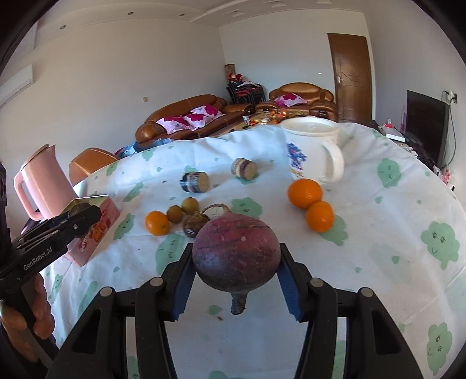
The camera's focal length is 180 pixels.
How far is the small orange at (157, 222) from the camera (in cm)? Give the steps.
Actual size ≈ 3.6 cm
Edge pixels: (157, 210), (157, 236)
Size in pixels = 236 - 210 = 26 px
Distance from the camera = focal length × actual size / size in pixels = 180 × 3.6 / 26 = 24.9 cm
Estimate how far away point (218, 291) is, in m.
0.165
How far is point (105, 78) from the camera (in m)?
1.627
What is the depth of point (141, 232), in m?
0.260
